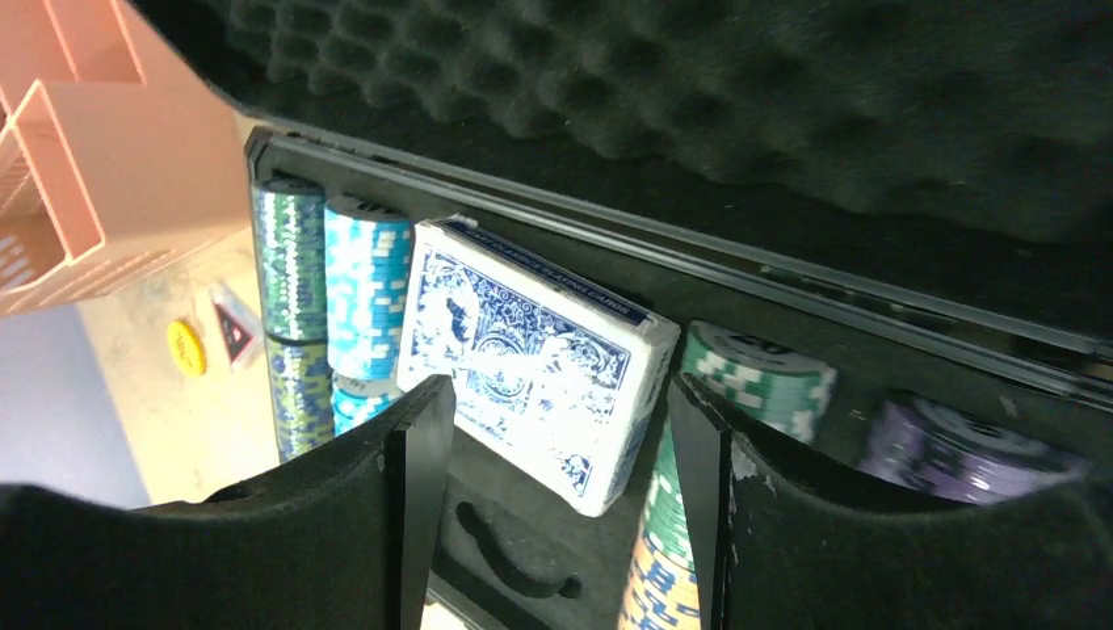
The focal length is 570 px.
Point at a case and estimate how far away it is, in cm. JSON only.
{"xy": [813, 169], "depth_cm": 13.1}
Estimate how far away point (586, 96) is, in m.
0.152
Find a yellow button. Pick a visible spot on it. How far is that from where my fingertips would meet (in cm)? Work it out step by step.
Where the fingertips would meet: at (561, 382), depth ≈ 15.0 cm
Yellow button: at (187, 351), depth ≈ 48.3 cm
Forward = object depth - fingertip depth = 48.3 - 15.0 = 33.3 cm
Right of the fingertips ≈ -32.4 cm
Down from the fingertips ≈ 0.8 cm
Straight-line distance = sqrt(forward^2 + right^2 + down^2) = sqrt(33.3^2 + (-32.4)^2 + 0.8^2) = 46.5 cm
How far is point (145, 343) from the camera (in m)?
0.548
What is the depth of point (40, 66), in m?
0.322
